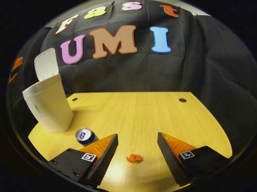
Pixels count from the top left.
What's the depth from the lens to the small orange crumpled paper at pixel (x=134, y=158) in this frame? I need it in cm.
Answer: around 19.5 centimetres
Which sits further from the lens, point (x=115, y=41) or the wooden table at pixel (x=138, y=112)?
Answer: point (x=115, y=41)
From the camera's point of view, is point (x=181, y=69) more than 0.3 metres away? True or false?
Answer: true
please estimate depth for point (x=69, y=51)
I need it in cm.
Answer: around 57.6 centimetres
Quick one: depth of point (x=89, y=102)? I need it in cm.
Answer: around 57.1 centimetres
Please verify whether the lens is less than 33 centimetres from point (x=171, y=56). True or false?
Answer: false
